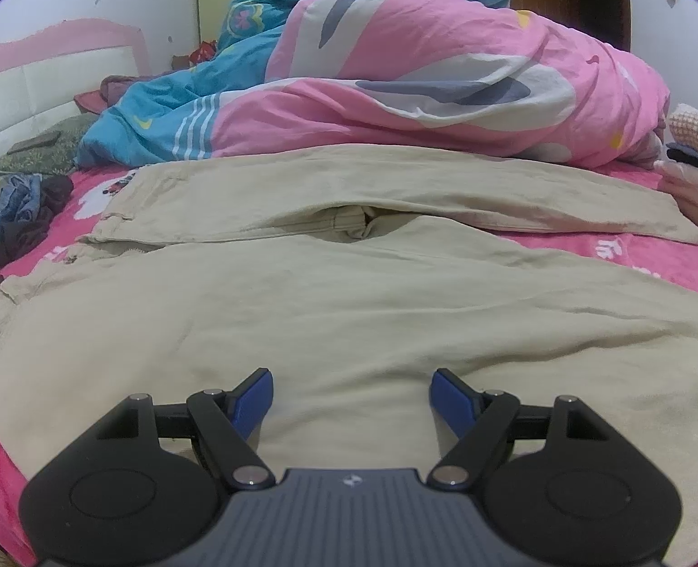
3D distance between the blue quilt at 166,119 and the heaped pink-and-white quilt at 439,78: 50.1 cm
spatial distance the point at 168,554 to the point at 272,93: 56.2 cm
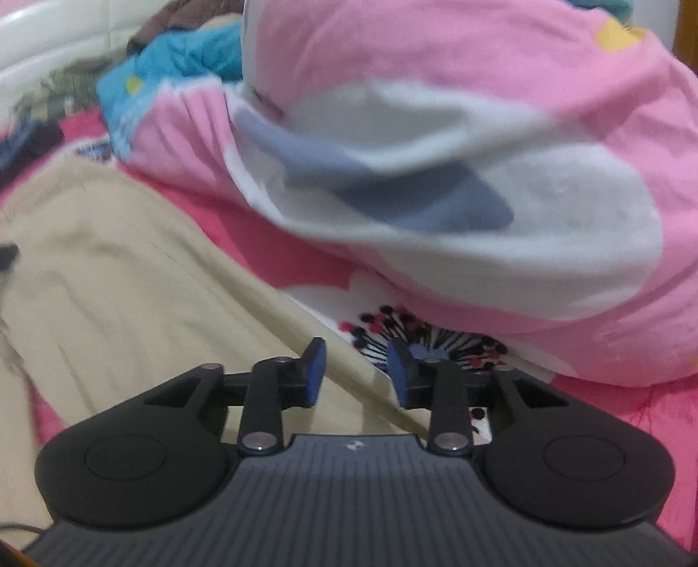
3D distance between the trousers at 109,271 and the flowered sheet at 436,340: 26.9 cm
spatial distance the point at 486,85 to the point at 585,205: 6.9 cm
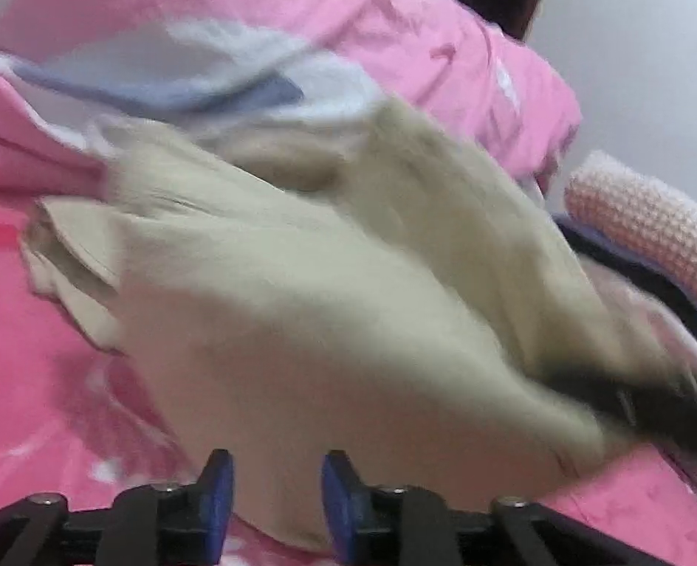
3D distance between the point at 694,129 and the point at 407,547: 195.9 cm
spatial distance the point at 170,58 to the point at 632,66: 194.1 cm
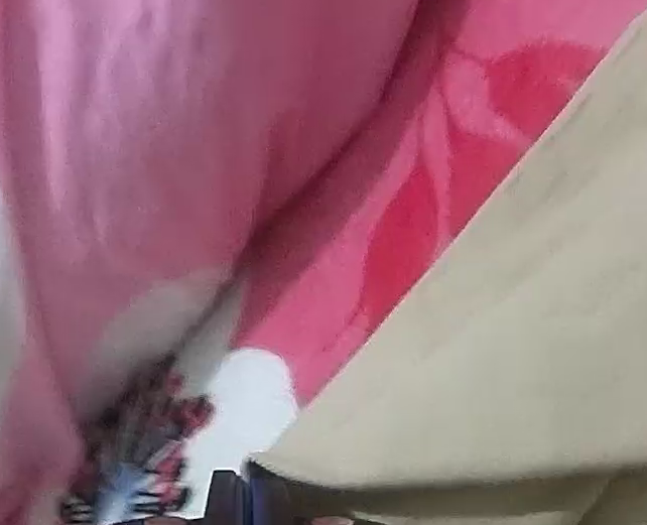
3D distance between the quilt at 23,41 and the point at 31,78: 1.5 cm
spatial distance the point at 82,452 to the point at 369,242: 17.9 cm
